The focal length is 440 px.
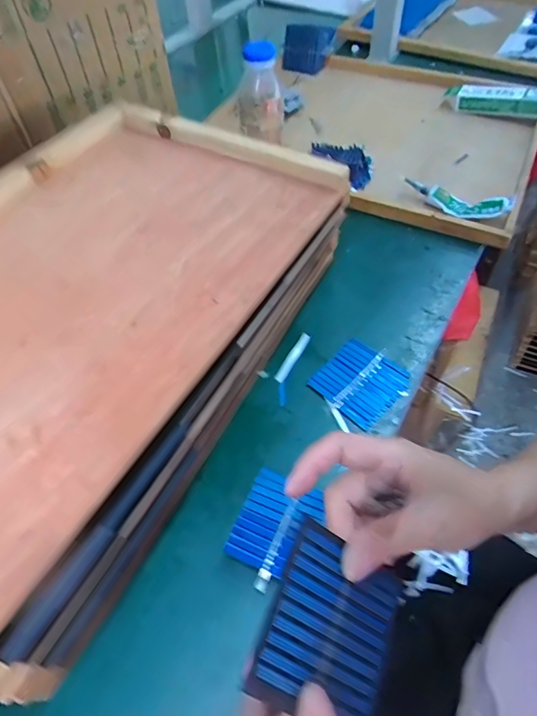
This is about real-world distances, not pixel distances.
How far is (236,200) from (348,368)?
0.647 feet

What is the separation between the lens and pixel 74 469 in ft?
0.899

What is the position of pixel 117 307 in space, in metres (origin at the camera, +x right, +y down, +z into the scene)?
(-0.118, -0.040, 0.346)

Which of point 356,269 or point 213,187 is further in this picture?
point 356,269

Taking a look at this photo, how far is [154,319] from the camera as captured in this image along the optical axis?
0.341 meters

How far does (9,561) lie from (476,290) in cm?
99.5

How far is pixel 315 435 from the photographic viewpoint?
40.0 cm

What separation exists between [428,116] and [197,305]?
1.889ft

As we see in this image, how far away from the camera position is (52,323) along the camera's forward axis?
1.112 feet

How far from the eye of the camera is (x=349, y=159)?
2.040ft

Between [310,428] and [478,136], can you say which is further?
[478,136]

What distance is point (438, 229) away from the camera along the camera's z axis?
0.550 m

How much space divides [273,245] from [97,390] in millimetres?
196

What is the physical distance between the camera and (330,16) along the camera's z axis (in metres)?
1.032

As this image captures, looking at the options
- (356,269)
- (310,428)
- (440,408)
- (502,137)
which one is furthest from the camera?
(440,408)

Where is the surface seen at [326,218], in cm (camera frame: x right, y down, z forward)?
(5.6, -13.5, 42.4)

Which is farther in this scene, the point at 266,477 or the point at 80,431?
the point at 266,477

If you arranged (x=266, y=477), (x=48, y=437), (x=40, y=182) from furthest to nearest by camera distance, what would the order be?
1. (x=40, y=182)
2. (x=266, y=477)
3. (x=48, y=437)

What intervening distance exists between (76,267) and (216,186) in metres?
0.159

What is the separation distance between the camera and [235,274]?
0.372 metres

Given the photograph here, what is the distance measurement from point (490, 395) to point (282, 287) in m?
1.037

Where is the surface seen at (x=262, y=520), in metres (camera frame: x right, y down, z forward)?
(-0.004, 0.125, 0.341)

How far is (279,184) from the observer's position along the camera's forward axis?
44.7cm
